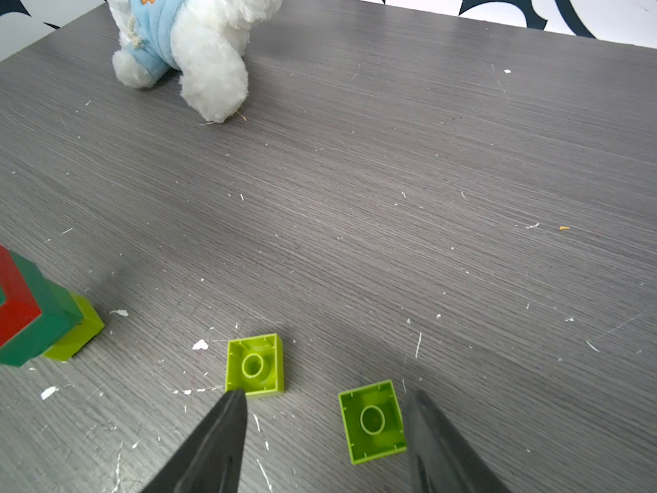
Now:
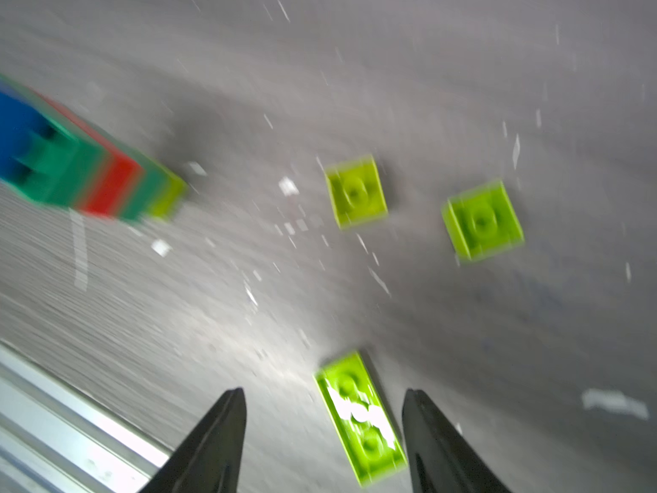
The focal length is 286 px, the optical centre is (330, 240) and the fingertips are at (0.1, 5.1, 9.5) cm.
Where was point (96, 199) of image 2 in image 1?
out of view
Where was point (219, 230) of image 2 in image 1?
[115, 381]
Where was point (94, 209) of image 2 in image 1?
out of view
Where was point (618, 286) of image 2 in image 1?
out of view
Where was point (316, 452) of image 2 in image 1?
out of view
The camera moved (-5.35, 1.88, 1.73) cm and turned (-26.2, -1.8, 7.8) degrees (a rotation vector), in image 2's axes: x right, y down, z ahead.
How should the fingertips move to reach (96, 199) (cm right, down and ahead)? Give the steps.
Same point in image 1: out of view, so can't triangulate
Estimated depth ≈ 14.1 cm
Right of the camera = (x - centre x) · depth / focal length = (96 - 330) · 14.1 / 286 = -11.5 cm
Down from the camera = (y - centre y) · depth / focal length = (199 - 240) · 14.1 / 286 = -2.0 cm
Offset = (right, down, depth) - fingertips = (-11.5, -2.0, 14.1) - (0.1, 5.1, 9.5) = (-11.6, -7.1, 4.6) cm
Would closing now pinch that exact spot? no
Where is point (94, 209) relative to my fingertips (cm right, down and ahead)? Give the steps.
Same point in image 1: out of view, so can't triangulate
Estimated depth ≈ 14.4 cm
Right of the camera = (x - centre x) · depth / focal length = (94 - 330) · 14.4 / 286 = -11.9 cm
Down from the camera = (y - centre y) · depth / focal length = (209 - 240) · 14.4 / 286 = -1.6 cm
Offset = (right, down, depth) - fingertips = (-11.9, -1.6, 14.4) - (0.1, 5.1, 9.5) = (-12.0, -6.7, 4.9) cm
Would closing now pinch that exact spot? no
